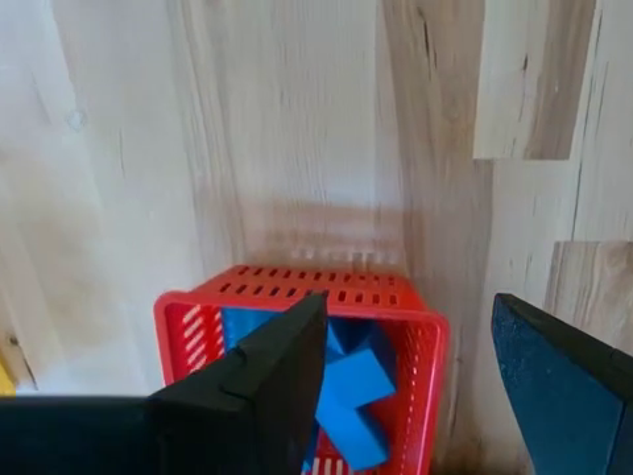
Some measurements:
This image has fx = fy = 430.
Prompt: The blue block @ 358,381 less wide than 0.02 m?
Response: No

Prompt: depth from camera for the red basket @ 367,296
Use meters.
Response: 0.188 m

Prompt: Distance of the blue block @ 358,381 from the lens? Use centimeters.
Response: 20.9 cm

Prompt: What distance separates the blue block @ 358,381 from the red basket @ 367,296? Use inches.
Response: 2.0 in

